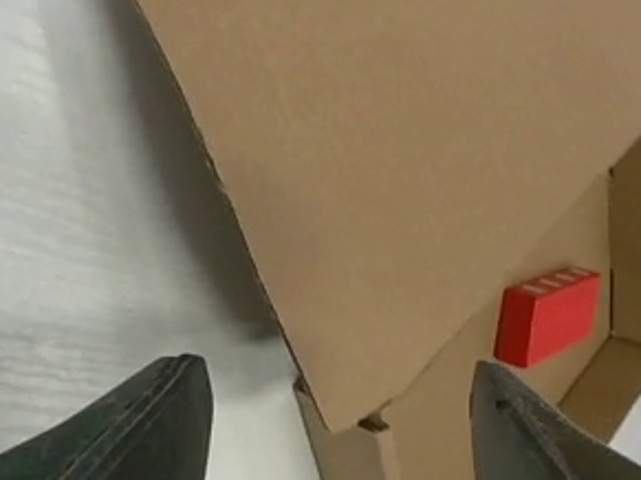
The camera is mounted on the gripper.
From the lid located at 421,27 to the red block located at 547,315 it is 14.7 centimeters.
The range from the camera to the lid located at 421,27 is 21.1 centimeters.
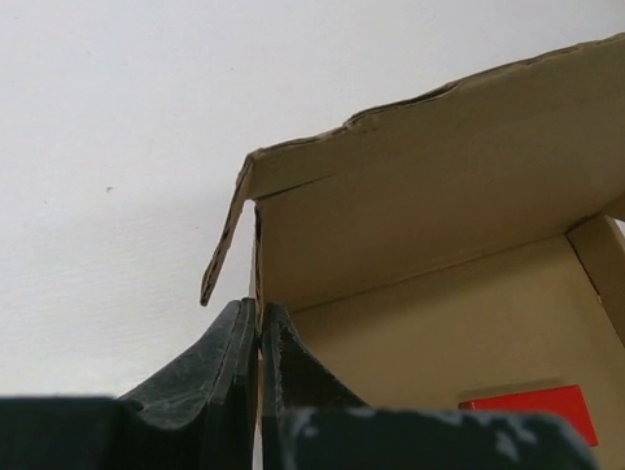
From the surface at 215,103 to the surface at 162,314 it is 13.4 centimeters.
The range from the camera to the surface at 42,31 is 31.0 centimeters.
